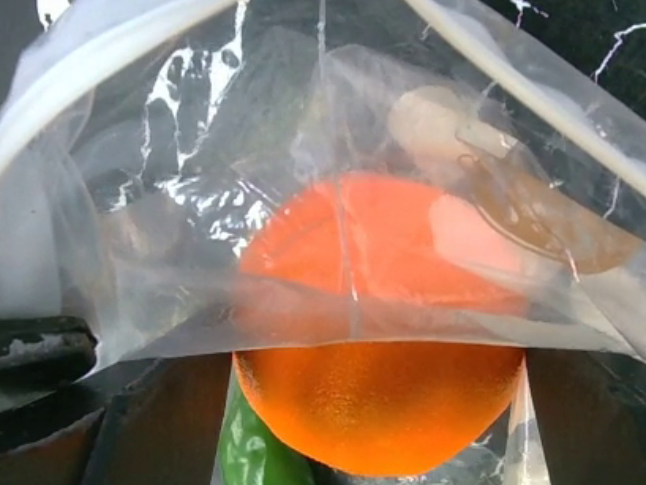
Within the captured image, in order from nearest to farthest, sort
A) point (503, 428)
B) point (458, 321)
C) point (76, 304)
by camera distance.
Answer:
1. point (76, 304)
2. point (458, 321)
3. point (503, 428)

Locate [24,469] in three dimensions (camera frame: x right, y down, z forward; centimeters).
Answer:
(-3.1, 2.4, 6.7)

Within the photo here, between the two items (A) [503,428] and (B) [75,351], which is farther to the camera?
(A) [503,428]

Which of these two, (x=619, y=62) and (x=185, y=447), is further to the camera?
(x=619, y=62)

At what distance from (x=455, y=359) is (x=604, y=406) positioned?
0.043 meters

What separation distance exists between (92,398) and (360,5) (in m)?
0.146

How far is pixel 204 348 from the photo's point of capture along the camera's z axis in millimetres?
125

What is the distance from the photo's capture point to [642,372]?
3.75 inches

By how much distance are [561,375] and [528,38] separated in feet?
0.366

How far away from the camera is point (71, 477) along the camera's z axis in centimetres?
7.6

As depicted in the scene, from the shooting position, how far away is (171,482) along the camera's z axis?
11.0 centimetres

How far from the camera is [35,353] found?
87mm

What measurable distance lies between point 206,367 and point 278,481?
9.1cm

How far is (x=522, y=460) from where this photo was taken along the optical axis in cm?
19.2

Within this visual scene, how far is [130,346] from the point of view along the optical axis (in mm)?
116

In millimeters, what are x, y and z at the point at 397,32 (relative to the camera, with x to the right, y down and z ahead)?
(23, -65, 191)

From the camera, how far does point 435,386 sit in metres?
0.132

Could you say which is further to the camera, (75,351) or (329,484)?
(329,484)

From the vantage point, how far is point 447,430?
0.133 meters

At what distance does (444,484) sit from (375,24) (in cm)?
15.0

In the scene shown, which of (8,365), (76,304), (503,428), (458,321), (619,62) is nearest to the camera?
(8,365)

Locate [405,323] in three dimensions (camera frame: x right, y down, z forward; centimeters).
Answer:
(1.8, 1.7, 13.2)

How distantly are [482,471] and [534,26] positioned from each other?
0.464ft
